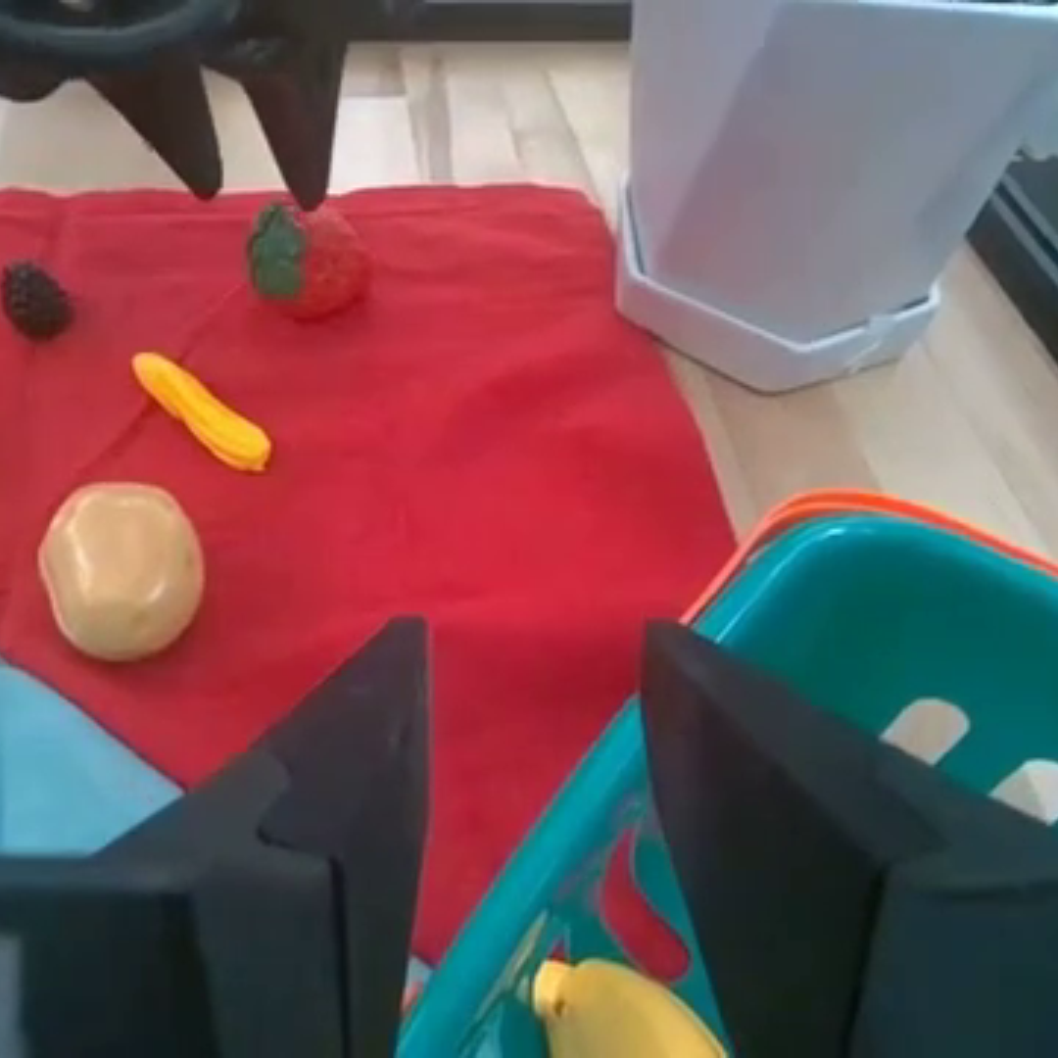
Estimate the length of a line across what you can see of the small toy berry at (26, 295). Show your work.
True size ~ 2.8 cm
Endpoints: (4, 273), (62, 331)
Size in the image = sqrt((62 - 4)**2 + (331 - 273)**2) = 82 px
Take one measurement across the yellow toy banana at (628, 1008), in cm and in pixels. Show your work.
True size ~ 3.3 cm
Endpoints: (533, 1008), (686, 1008)
Size in the image = 686 - 533 = 153 px
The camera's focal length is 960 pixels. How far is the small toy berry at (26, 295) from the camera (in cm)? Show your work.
Distance = focal length * true size / size in the image = 960 * 2.8 / 82 = 32.8 cm
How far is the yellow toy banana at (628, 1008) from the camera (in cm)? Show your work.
Distance = focal length * true size / size in the image = 960 * 3.3 / 153 = 20.7 cm
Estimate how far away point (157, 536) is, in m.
0.259
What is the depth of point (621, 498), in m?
0.311
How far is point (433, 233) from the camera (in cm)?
39.4
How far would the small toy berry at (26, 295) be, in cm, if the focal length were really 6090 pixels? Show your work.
Distance = focal length * true size / size in the image = 6090 * 2.8 / 82 = 208.0 cm
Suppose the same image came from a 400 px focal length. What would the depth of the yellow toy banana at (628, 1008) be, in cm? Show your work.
Distance = focal length * true size / size in the image = 400 * 3.3 / 153 = 8.6 cm
